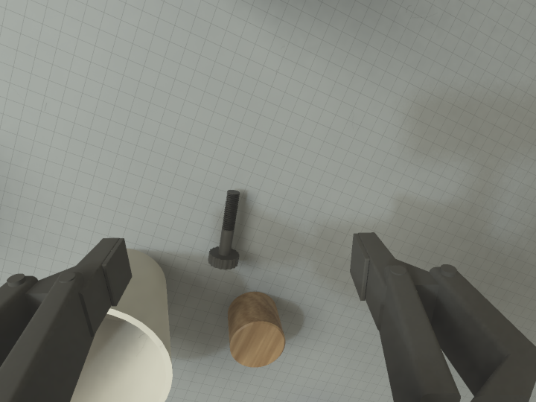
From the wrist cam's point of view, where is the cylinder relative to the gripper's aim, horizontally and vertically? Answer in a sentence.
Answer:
It needs 3 mm right and 88 mm down.
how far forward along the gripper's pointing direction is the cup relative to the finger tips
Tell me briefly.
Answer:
Looks like 48 mm.
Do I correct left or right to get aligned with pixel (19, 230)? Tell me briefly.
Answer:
Hmm, left.
